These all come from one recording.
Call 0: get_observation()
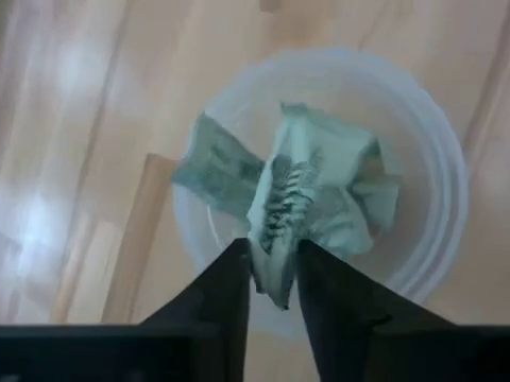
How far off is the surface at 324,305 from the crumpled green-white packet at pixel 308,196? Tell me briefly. Roughly 3 cm in a straight line.
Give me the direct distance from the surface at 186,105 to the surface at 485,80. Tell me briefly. About 15 cm, straight-line.
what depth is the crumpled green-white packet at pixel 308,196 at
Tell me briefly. Roughly 10 cm from the viewpoint.
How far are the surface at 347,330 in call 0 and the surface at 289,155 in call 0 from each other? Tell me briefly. Somewhere around 5 cm.
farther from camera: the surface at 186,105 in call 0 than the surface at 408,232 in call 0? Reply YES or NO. YES
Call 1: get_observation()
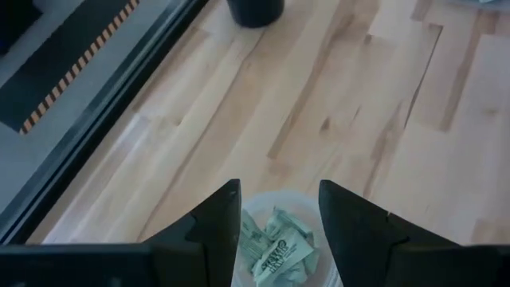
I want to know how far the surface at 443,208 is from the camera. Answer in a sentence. It's 26 cm away.
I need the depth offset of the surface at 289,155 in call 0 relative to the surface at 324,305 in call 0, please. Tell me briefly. by 2 cm
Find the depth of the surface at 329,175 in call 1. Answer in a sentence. It's roughly 29 cm from the lens.
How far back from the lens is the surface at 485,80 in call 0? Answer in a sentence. That's 15 cm.
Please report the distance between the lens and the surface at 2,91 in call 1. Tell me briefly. 178 cm from the camera.
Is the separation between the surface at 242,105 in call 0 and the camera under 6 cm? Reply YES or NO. NO
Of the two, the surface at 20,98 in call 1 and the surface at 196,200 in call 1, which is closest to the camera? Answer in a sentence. The surface at 196,200 in call 1 sits closer.
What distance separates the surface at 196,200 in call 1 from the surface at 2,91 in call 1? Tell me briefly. Estimated: 230 cm.
